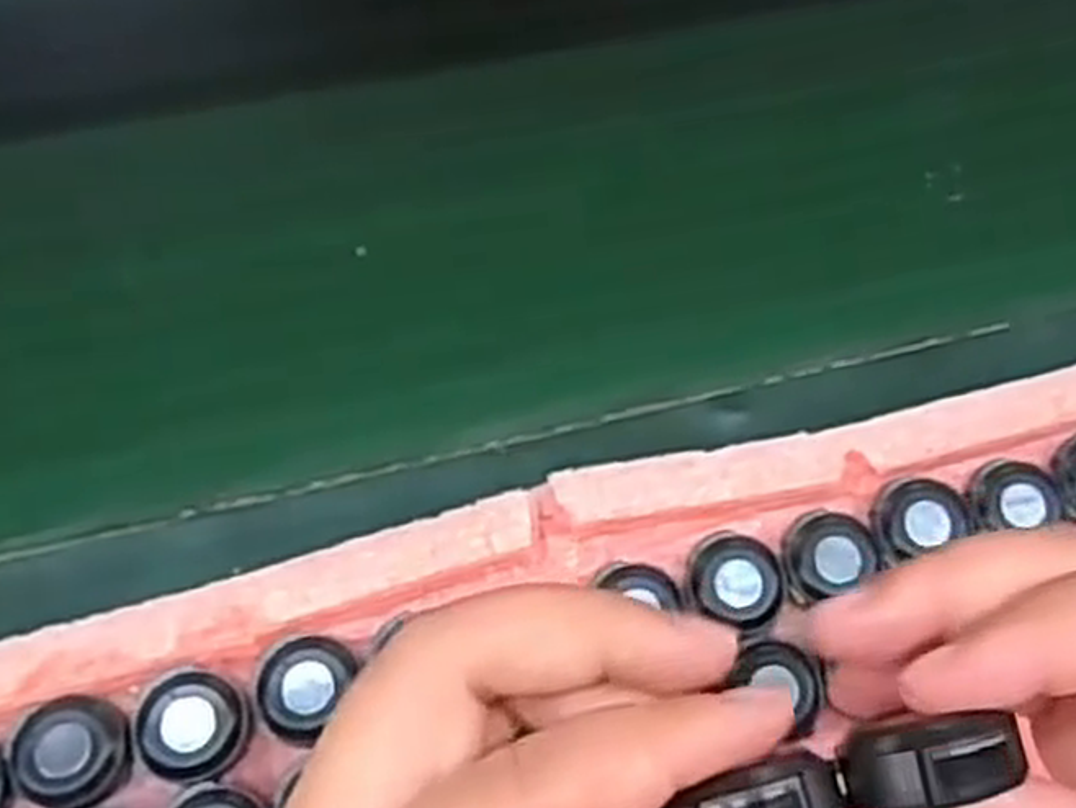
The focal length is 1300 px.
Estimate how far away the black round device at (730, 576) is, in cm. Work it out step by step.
Opposite edges: (688, 582), (782, 582)
Physical size ~ 2.8 cm
Size in pixels = 782 - 688 = 94 px
Depth = focal length * physical size / size in pixels = 1300 * 2.8 / 94 = 38.7 cm
